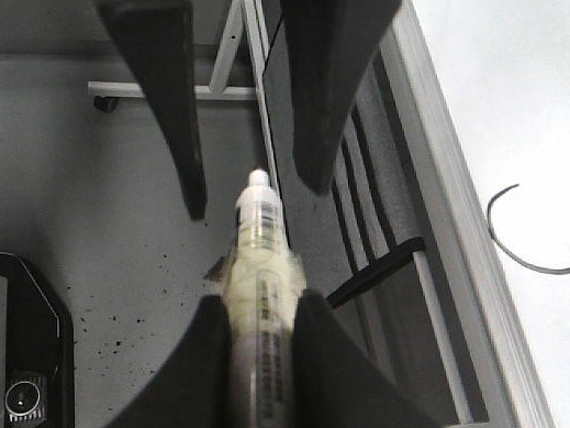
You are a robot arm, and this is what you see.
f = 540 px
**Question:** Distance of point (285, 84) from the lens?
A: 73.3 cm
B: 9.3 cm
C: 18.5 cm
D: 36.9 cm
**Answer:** A

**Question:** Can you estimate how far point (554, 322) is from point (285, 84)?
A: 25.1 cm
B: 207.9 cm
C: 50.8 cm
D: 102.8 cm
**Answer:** C

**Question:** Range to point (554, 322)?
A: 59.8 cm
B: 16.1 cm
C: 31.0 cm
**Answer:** C

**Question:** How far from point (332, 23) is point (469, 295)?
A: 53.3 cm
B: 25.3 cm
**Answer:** B

